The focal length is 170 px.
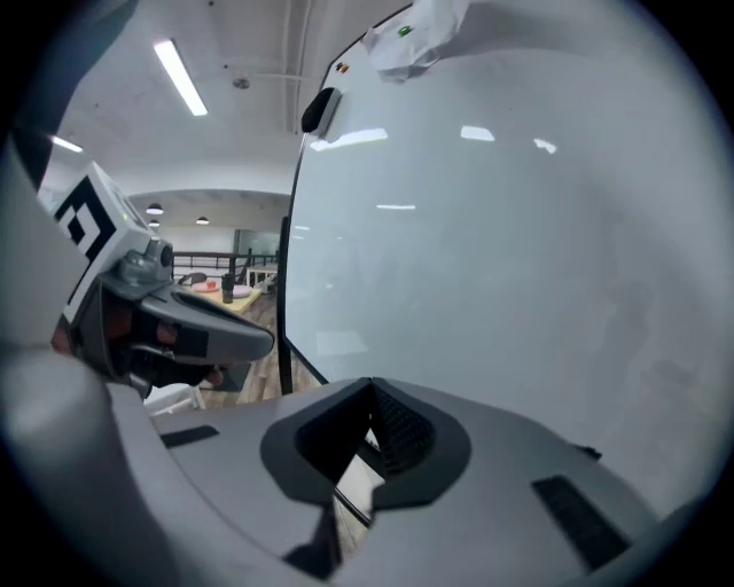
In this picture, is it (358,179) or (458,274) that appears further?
(358,179)

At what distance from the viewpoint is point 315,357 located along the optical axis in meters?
0.323

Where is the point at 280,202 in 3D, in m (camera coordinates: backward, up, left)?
(-3.552, 2.166, 2.125)

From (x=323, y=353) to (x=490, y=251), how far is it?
0.290 metres

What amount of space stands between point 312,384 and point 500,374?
1.548 meters

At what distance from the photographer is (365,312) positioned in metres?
0.217

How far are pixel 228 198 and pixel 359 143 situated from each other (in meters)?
4.597

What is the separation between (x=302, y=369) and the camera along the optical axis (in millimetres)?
1502

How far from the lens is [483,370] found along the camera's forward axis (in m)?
0.121

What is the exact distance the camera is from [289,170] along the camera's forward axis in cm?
240.5

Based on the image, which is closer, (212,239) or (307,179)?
(307,179)

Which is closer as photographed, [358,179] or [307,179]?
[358,179]

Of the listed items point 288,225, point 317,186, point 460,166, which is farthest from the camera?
point 288,225

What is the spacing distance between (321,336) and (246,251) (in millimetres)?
4521

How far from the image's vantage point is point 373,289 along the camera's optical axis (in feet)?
0.672

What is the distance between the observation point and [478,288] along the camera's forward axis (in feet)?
0.405

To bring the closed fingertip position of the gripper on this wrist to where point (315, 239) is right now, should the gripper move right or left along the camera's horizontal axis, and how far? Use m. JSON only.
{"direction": "left", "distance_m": 0.093}

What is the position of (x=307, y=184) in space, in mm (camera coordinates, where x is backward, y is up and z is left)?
(-330, 241, 136)

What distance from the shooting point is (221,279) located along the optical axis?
35.48 inches

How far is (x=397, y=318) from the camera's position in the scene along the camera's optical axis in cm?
18.2

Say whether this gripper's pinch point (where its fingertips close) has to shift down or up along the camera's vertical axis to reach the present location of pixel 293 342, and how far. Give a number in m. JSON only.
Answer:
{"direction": "down", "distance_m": 0.070}

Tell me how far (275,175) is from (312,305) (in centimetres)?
319.6

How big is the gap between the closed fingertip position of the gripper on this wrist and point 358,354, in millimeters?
128

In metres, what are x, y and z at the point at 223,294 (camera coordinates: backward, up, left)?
(-0.907, -0.003, 0.936)

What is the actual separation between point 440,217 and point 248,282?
383.8 cm

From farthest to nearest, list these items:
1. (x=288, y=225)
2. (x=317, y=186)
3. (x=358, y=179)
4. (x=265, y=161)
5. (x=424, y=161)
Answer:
(x=265, y=161)
(x=288, y=225)
(x=317, y=186)
(x=358, y=179)
(x=424, y=161)

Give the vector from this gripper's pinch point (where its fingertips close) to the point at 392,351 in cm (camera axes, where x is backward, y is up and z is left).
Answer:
(-8.2, -1.2, -3.2)
